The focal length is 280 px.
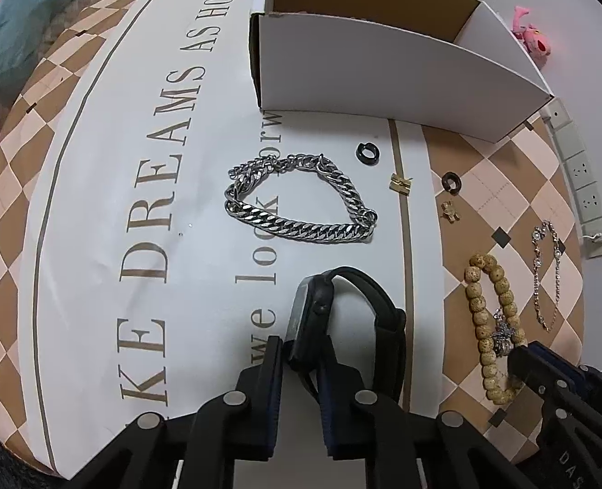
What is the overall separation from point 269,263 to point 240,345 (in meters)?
0.041

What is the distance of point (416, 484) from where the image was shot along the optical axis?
4.1 cm

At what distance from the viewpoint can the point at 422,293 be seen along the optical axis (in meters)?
0.138

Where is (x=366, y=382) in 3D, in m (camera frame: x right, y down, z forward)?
(0.033, 0.068, 0.125)

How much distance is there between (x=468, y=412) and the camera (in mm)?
124

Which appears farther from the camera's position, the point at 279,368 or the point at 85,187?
the point at 85,187

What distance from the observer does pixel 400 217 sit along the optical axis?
0.481ft

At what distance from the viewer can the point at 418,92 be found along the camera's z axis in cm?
13.4

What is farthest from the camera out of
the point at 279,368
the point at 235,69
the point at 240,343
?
the point at 235,69

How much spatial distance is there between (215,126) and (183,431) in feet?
0.495

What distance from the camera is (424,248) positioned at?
14.4cm

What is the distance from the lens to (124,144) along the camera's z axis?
0.466 feet

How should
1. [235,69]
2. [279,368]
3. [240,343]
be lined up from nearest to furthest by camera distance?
[279,368]
[240,343]
[235,69]

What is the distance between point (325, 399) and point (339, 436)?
0.016m

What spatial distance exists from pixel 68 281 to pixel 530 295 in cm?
29.4

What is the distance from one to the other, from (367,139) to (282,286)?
0.325ft

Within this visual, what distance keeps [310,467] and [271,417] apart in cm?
7.6

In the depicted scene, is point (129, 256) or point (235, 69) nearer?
point (129, 256)

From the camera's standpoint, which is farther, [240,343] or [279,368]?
[240,343]

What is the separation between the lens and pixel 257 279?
0.432 ft

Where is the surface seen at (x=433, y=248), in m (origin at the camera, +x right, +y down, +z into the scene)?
(0.074, 0.001, 0.144)

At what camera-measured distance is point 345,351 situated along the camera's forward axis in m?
0.127

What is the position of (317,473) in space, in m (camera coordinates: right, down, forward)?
(0.009, 0.117, 0.110)
